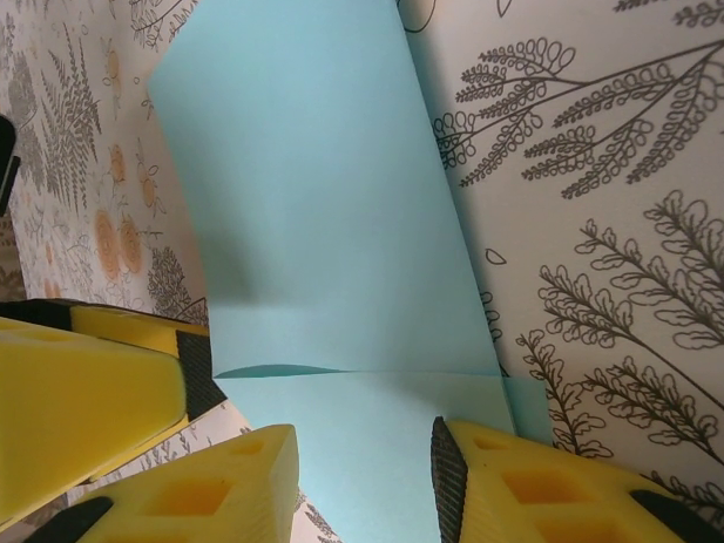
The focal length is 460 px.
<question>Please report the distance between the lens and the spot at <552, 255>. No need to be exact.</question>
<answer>~74 mm</answer>
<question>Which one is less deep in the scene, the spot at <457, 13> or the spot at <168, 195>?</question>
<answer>the spot at <457, 13></answer>
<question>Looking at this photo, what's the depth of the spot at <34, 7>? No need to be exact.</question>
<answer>~282 mm</answer>
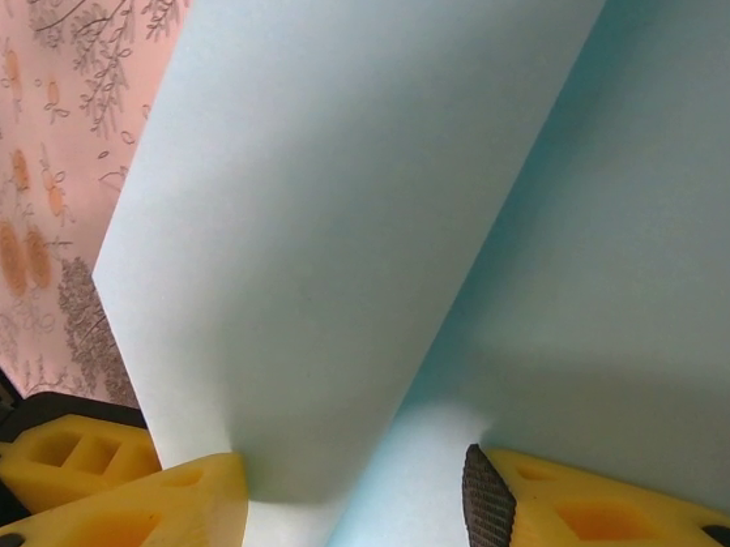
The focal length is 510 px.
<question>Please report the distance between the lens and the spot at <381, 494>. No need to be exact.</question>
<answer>~112 mm</answer>
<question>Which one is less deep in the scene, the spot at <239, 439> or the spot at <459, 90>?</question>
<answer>the spot at <459, 90></answer>
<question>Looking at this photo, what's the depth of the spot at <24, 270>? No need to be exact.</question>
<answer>~246 mm</answer>
